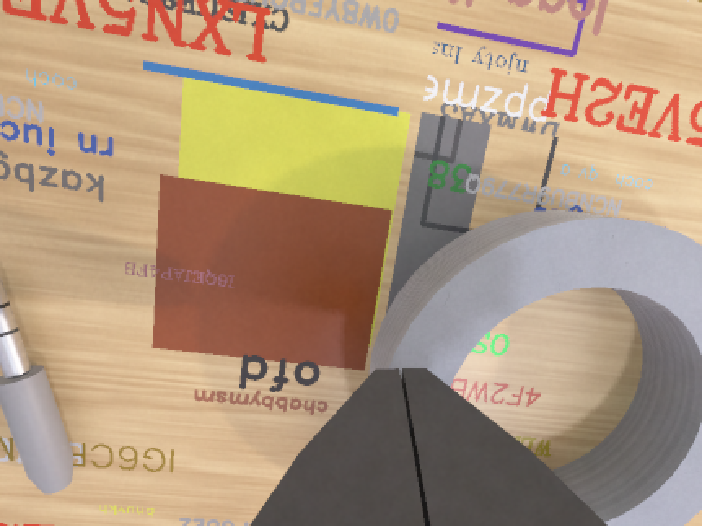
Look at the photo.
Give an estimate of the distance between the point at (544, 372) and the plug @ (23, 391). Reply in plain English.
They're about 15.5 centimeters apart.
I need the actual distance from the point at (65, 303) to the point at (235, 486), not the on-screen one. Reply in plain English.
Somewhere around 7.8 centimeters.
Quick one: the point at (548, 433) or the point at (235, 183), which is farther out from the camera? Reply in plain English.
It would be the point at (548, 433).
